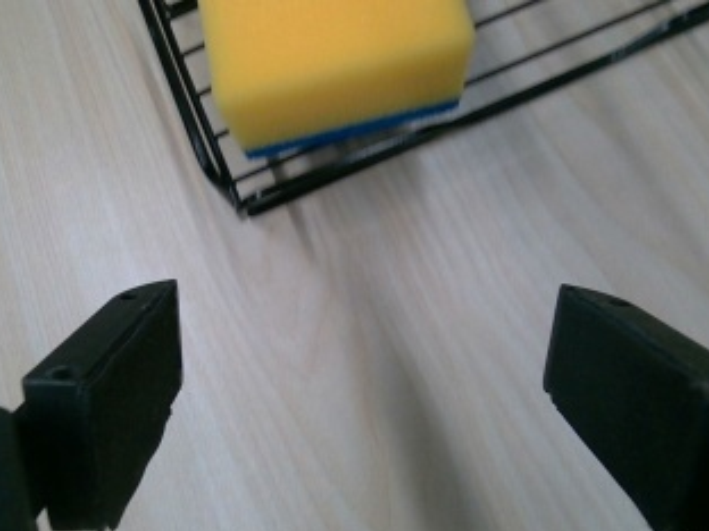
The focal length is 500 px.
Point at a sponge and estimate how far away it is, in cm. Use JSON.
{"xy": [330, 69], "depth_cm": 12.8}
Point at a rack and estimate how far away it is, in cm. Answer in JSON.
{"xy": [544, 39], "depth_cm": 19.5}
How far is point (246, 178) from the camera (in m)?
0.197
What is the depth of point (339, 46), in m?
0.128
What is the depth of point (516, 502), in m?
0.160
